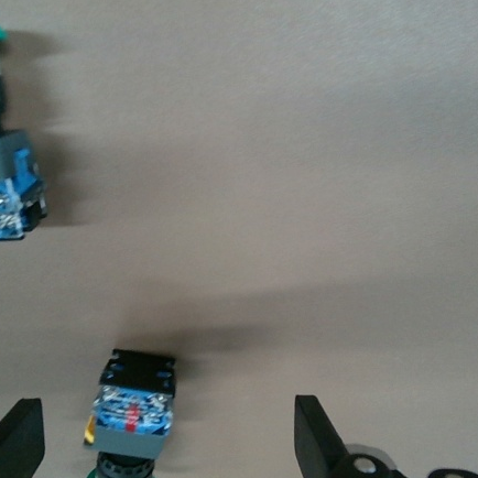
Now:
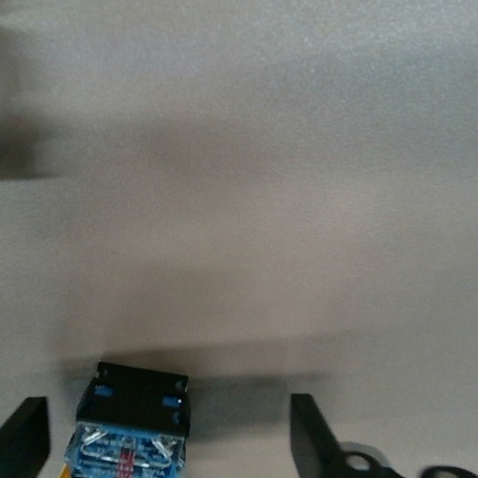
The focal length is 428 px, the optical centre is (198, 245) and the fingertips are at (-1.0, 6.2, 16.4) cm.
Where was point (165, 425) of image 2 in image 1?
[159, 388]
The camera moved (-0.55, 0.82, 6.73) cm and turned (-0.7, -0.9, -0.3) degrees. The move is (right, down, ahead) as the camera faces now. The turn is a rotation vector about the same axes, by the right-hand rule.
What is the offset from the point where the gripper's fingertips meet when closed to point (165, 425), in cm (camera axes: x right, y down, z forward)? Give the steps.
In image 1: (159, 388)
Lens distortion: small
Without the rotation = (159, 388) rotated by (0.7, 0.9, 0.3) degrees = (165, 382)
Shift in y = 382 − 425 = -43 px
Pixels from centre = 382 − 245 = 137 px
Depth = (focal length × move down − pixels from centre × move ahead) ÷ shift = (428 × 0.82 − 137 × 6.73) ÷ (-43) = (350.96 − 922.01) ÷ (-43) = -571.05 ÷ (-43) = 13.3 cm
Right of the camera = (x − centre x) × depth ÷ focal length = (165 − 198) × 13.3 ÷ 428 = -1.0 cm
Down from the camera = (y − centre y) × depth ÷ focal length = (425 − 245) × 13.3 ÷ 428 = 5.6 cm
Offset = (right, down, depth) − fingertips = (-1.0, 5.6, 13.3) − (-1.0, 6.2, 16.4) = (0.0, -0.6, -3.1) cm
Between the fingers? maybe
